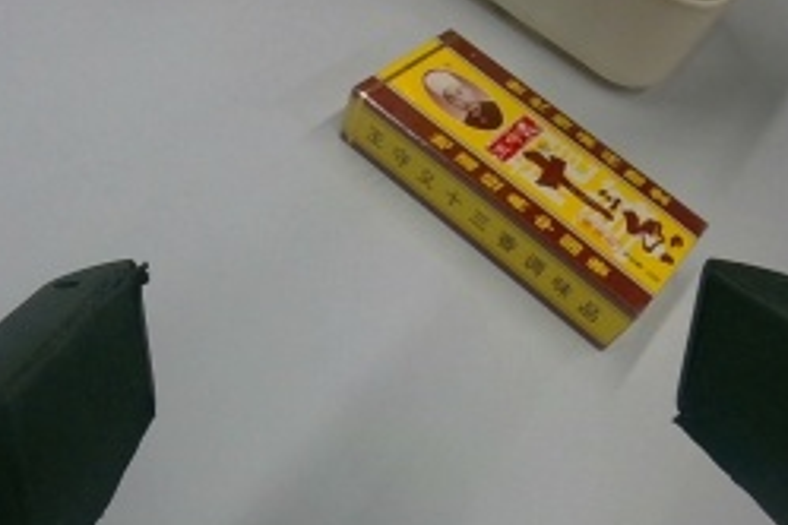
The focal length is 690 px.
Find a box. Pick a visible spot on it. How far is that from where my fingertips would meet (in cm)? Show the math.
Where the fingertips would meet: pixel (403, 306), depth: about 10.8 cm
Box: pixel (530, 185), depth: about 22.7 cm
Ahead = object depth - fingertip depth = 22.7 - 10.8 = 11.9 cm
Right of the fingertips: about 4.7 cm
Down from the fingertips: about -4.5 cm
Total distance = sqrt(ahead^2 + right^2 + down^2) = sqrt(11.9^2 + 4.7^2 + (-4.5)^2) = 13.6 cm
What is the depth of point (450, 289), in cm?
22.7
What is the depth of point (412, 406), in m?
0.20
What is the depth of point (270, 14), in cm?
27.7
